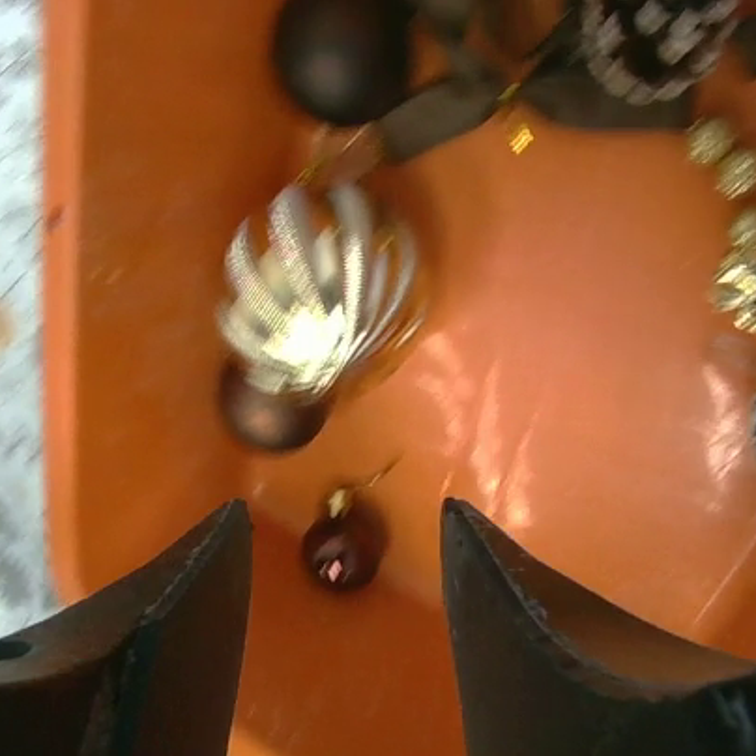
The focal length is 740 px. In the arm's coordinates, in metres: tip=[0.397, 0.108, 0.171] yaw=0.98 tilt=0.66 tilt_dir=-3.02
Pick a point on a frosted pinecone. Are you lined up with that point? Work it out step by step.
Frosted pinecone: pixel (655, 25)
Where the gripper would land if it went straight down: (528, 339)
Error right in the image ≈ 0.035 m
Error up in the image ≈ 0.100 m
Image right, in the arm's axes = (cos(yaw), sin(yaw)) = (cos(0.98), sin(0.98)) = (0.557, 0.830)
Image up, in the arm's axes = (-sin(yaw), cos(yaw)) = (-0.830, 0.557)
Move = error right · image right + error up · image up = 0.035 · (0.557, 0.830) + 0.100 · (-0.830, 0.557) = (-0.064, 0.085) m
Goal = tip + move = (0.397, 0.108) + (-0.064, 0.085) = (0.333, 0.193) m
Length of the move = √((-0.064)² + 0.085²) = 0.106 m
Lined up (within 0.02 m)? 0.106 ≥ 0.02, so no
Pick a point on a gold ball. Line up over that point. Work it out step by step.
Gold ball: pixel (740, 174)
Where the gripper would land if it went straight down: (528, 339)
Error right in the image ≈ 0.062 m
Error up in the image ≈ 0.061 m
Image right, in the arm's axes = (cos(yaw), sin(yaw)) = (cos(0.98), sin(0.98)) = (0.557, 0.830)
Image up, in the arm's axes = (-sin(yaw), cos(yaw)) = (-0.830, 0.557)
Move = error right · image right + error up · image up = 0.062 · (0.557, 0.830) + 0.061 · (-0.830, 0.557) = (-0.016, 0.085) m
Goal = tip + move = (0.397, 0.108) + (-0.016, 0.085) = (0.381, 0.193) m
Length of the move = √((-0.016)² + 0.085²) = 0.086 m
Already lined up (within 0.02 m)? 0.086 ≥ 0.02, so no
